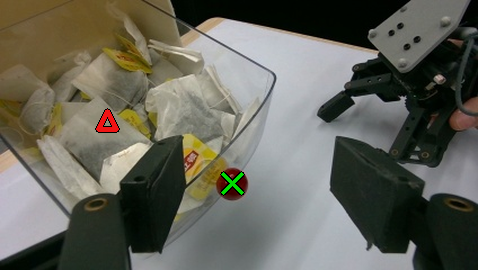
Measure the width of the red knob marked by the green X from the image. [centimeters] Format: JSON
{"estimate_cm": 1.6}
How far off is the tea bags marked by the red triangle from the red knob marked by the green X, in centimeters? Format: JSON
{"estimate_cm": 9.3}
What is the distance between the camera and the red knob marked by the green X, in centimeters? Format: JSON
{"estimate_cm": 12.8}
